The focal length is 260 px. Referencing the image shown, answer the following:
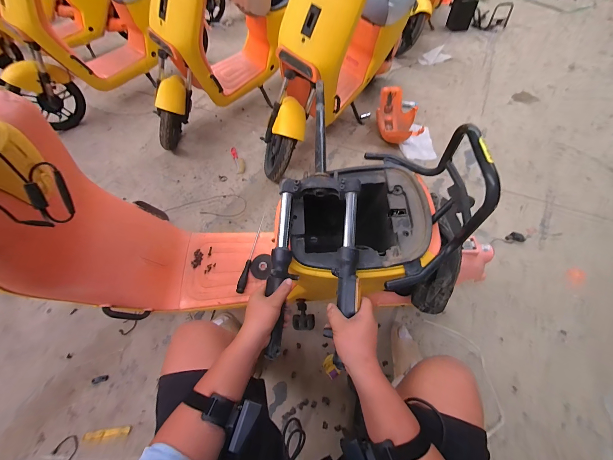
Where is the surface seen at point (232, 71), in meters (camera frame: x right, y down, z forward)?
(-0.500, -1.071, 1.783)

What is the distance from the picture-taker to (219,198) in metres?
1.428

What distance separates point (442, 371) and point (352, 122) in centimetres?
167.7

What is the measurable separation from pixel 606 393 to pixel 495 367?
40.5 cm

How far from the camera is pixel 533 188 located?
4.958 feet

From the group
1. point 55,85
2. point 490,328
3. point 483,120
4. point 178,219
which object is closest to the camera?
point 490,328

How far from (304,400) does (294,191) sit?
2.459ft

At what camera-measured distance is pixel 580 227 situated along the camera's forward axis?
1.412 meters

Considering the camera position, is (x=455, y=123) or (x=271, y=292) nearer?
(x=271, y=292)

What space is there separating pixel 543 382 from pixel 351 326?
3.379 feet

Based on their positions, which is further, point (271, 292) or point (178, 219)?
point (178, 219)

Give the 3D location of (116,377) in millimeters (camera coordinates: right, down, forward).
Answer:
(-673, 520, 935)

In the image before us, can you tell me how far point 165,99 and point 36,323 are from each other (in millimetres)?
1158

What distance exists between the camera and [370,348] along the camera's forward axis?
428mm

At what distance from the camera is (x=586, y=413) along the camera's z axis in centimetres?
91.9

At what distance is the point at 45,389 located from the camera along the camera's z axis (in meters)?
0.909

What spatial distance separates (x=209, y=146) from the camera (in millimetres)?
1750

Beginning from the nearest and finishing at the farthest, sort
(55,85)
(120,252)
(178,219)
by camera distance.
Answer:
(120,252), (178,219), (55,85)

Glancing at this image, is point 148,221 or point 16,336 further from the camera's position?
point 16,336

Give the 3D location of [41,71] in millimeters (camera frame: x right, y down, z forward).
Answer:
(-1516, -903, 1511)

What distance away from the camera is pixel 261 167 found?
5.119 ft

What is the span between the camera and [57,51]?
155.3cm

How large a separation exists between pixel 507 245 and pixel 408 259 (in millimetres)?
1062
